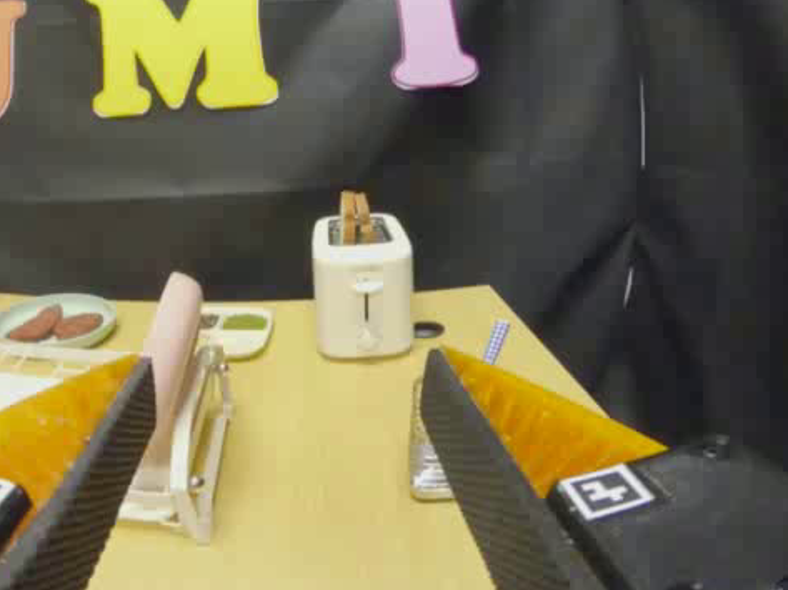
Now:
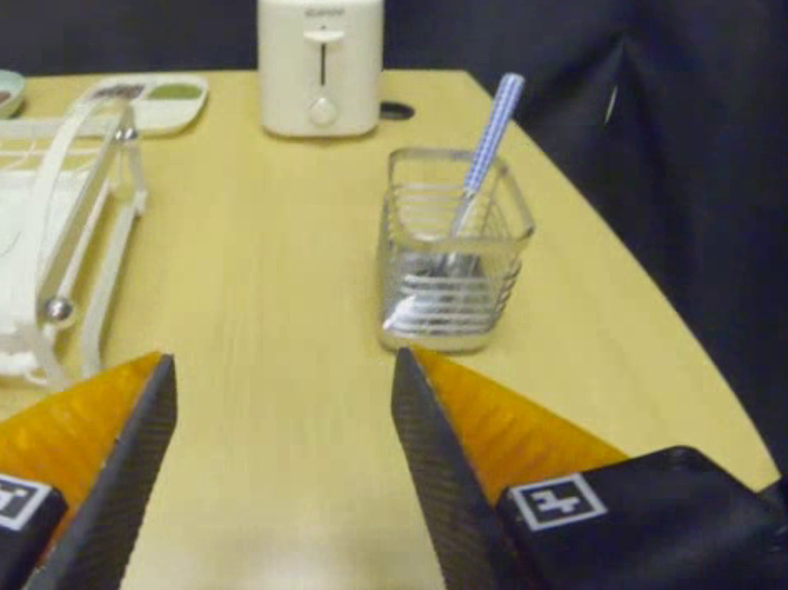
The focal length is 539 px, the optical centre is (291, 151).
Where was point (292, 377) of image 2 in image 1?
[349, 531]
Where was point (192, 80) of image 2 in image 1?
[259, 312]
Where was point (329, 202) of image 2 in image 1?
[375, 408]
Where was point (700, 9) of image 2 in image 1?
[693, 189]
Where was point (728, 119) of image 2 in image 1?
[725, 282]
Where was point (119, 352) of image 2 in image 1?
[222, 518]
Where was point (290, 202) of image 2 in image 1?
[346, 412]
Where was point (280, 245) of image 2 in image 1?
[339, 444]
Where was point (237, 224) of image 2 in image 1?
[305, 430]
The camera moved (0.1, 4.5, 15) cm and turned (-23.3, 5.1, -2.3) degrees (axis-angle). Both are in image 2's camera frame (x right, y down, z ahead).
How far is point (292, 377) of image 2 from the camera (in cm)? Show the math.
Same point in image 1: (349, 531)
Lens distortion: too large to triangulate
Depth by eye ≈ 28.1 cm
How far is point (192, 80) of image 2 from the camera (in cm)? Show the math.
Same point in image 1: (259, 312)
Lens distortion: too large to triangulate
Depth by eye ≈ 68.9 cm
